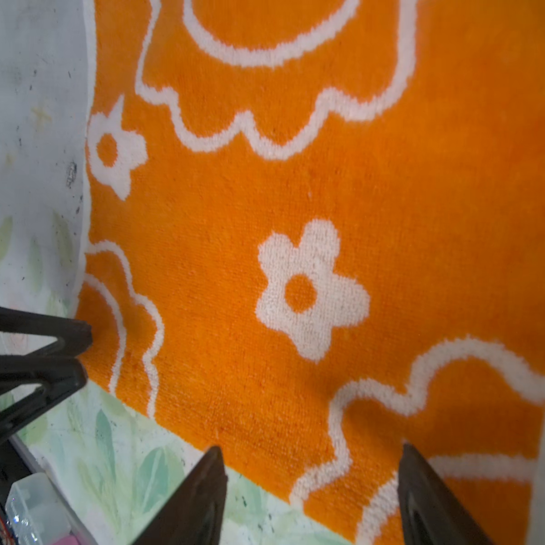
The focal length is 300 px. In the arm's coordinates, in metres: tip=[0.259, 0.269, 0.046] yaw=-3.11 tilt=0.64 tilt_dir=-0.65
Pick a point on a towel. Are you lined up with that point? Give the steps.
Towel: pixel (366, 173)
Where the gripper would land if it went straight down: (343, 423)
Offset right in the picture ≈ 0.010 m
Offset up in the picture ≈ 0.086 m
Picture right, in the arm's axes = (cos(yaw), sin(yaw)) = (cos(-3.11), sin(-3.11)) = (-1.000, -0.032)
Picture up, in the arm's axes = (-sin(yaw), cos(yaw)) = (0.032, -1.000)
Move = offset right × picture right + offset up × picture up = 0.010 × (-1.000, -0.032) + 0.086 × (0.032, -1.000) = (-0.007, -0.086) m
Target = tip + move = (0.259, 0.269) + (-0.007, -0.086) = (0.252, 0.183) m
Distance to move = √((-0.007)² + (-0.086)²) = 0.086 m
Lined up (within 0.02 m)? 0.086 ≥ 0.02, so no
